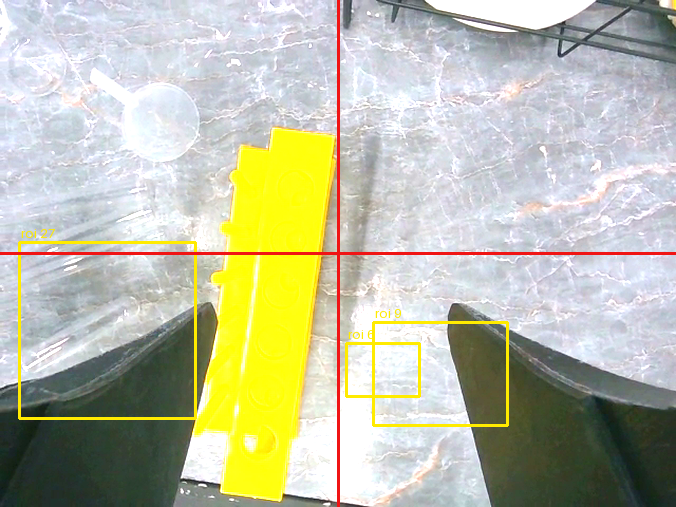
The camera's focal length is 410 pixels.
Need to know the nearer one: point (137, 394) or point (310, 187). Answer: Point (137, 394).
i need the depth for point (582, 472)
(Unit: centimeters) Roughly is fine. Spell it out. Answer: Seven centimetres.
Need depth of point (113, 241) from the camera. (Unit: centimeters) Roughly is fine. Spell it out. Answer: Thirty-four centimetres.
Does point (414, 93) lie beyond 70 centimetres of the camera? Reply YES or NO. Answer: NO.
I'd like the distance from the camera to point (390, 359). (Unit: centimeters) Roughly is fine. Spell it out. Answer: Thirty-five centimetres.
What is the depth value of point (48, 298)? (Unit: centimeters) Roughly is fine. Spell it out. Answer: Thirty-four centimetres.
